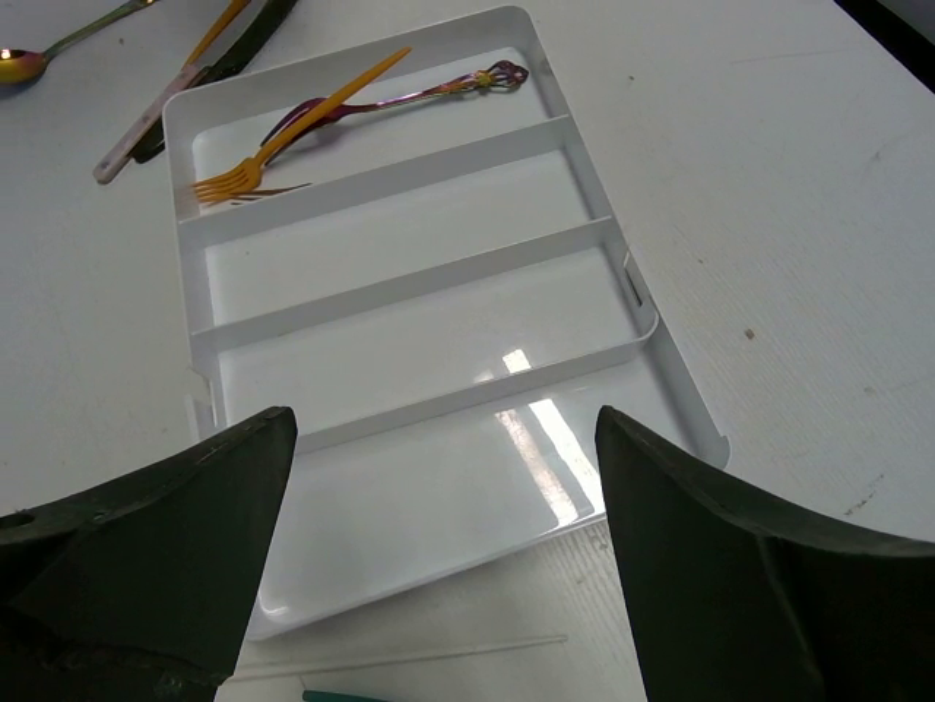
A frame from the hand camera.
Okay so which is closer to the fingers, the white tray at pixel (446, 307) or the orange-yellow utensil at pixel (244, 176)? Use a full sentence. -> Of the two candidates, the white tray and the orange-yellow utensil at pixel (244, 176), the one nearest the TCP is the white tray.
